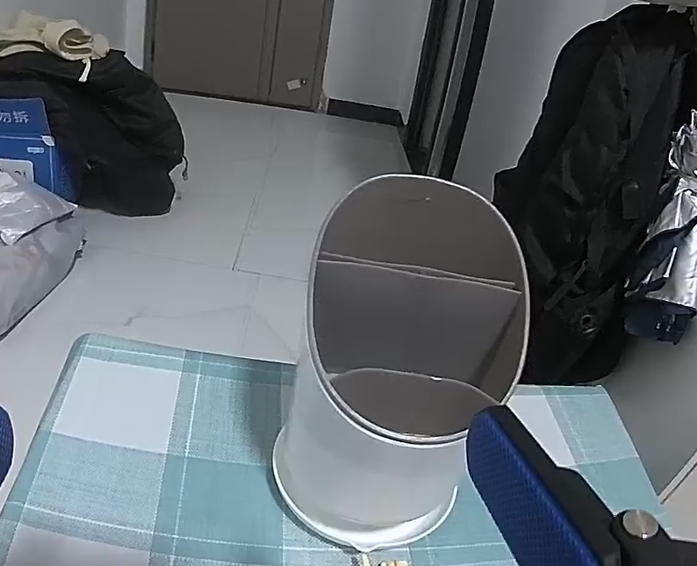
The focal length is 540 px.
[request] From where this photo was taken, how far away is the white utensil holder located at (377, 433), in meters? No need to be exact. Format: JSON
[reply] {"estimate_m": 0.23}
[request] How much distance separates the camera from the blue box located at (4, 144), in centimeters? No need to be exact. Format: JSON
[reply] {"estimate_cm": 103}
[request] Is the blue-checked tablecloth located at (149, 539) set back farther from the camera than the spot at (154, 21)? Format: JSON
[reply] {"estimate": false}
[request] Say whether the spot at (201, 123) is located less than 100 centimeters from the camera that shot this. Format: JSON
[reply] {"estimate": false}
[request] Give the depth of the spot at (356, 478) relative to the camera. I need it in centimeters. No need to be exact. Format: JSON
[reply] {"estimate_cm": 25}
